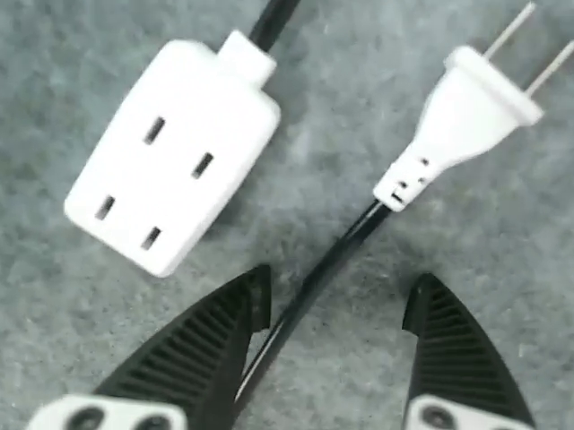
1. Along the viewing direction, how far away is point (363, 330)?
approx. 12.4 cm
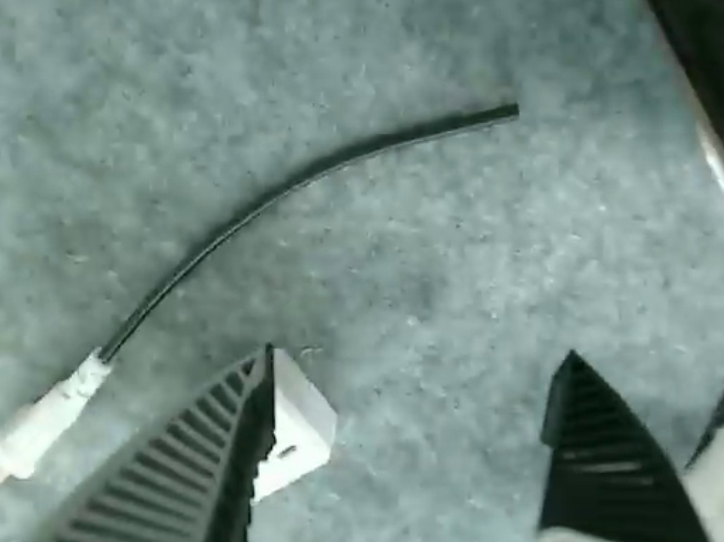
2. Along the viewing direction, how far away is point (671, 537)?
approx. 8.2 cm
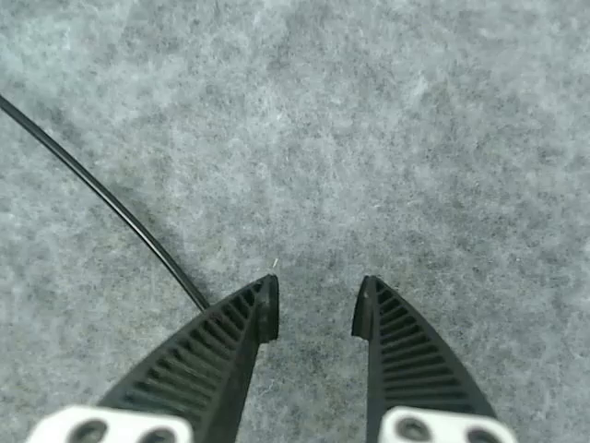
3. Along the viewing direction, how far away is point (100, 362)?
approx. 12.8 cm
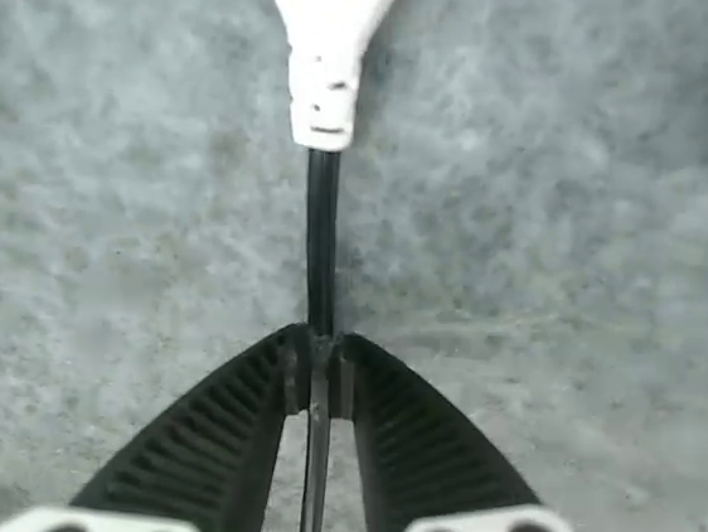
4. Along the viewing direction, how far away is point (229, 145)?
approx. 10.0 cm
